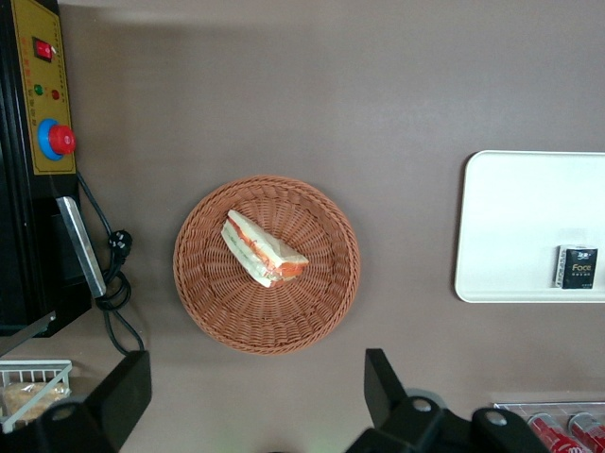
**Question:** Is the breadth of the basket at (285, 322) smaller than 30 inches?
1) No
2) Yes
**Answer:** 2

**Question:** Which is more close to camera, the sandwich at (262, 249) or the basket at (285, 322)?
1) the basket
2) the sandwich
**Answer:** 2

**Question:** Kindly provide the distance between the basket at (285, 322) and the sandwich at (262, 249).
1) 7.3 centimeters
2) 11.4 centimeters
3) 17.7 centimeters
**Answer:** 3

